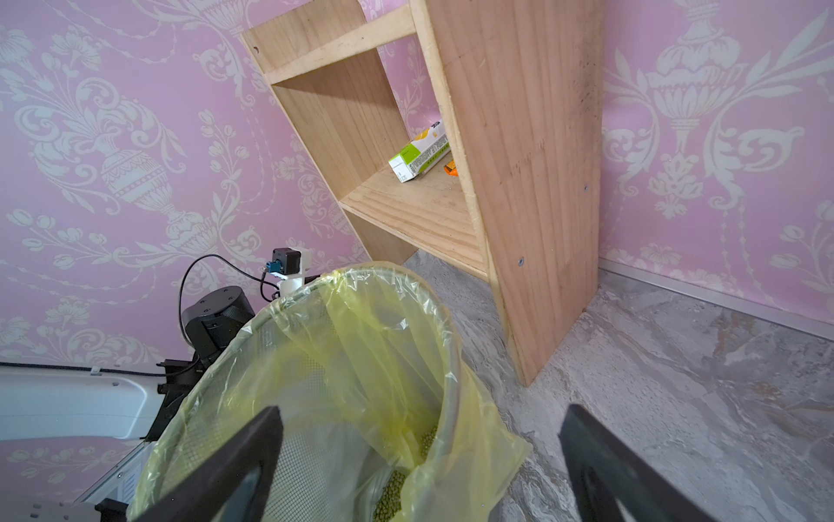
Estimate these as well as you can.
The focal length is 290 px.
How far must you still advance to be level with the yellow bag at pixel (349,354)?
Roughly 0.184 metres.

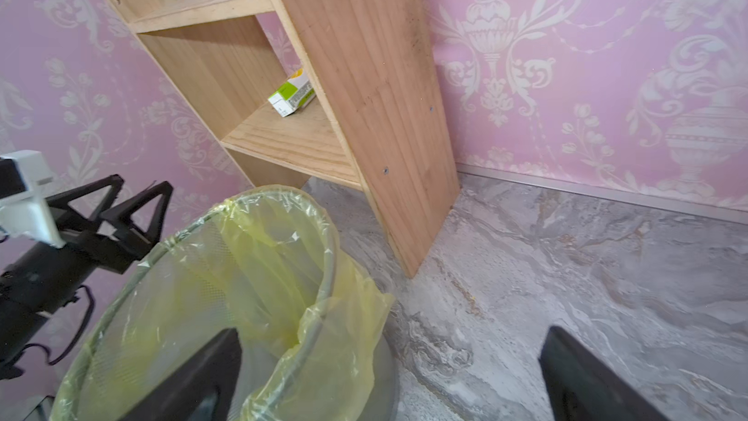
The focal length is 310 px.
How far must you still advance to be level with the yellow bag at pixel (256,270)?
Roughly 0.223 metres.

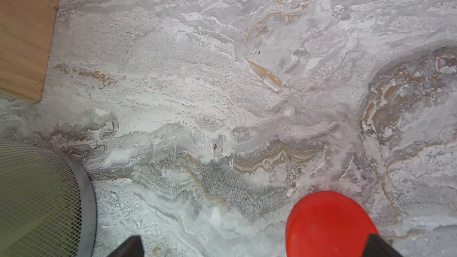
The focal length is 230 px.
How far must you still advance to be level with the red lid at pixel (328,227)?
Roughly 0.049 metres.

